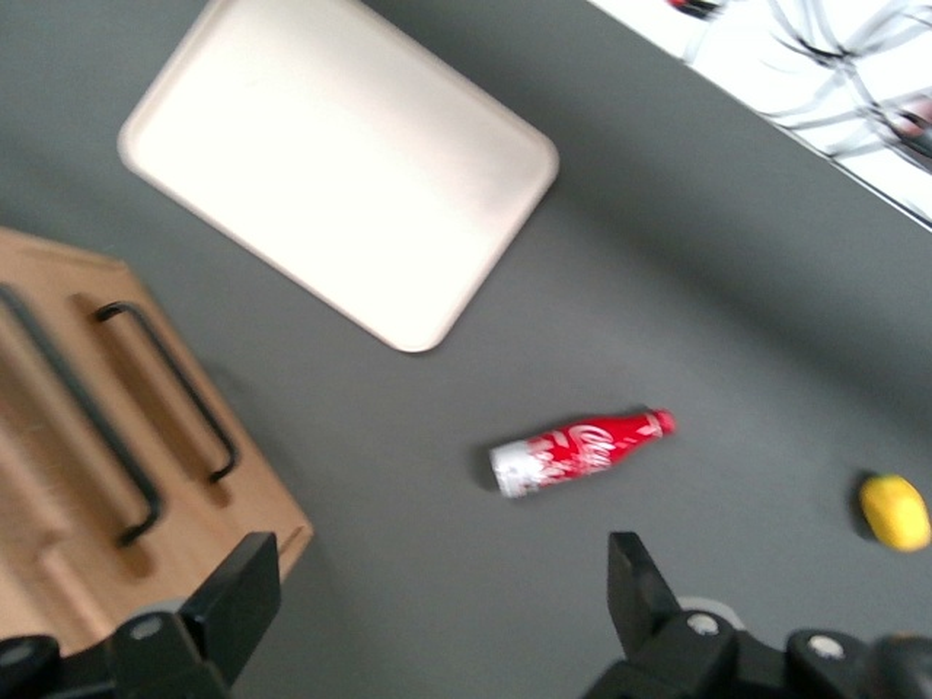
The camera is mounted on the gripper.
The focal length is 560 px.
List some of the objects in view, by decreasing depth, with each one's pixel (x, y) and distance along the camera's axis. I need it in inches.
yellow lemon: [894, 510]; 23.5 in
white rectangular tray: [319, 137]; 23.0 in
red coca-cola bottle: [578, 449]; 22.3 in
wooden cabinet: [127, 476]; 12.5 in

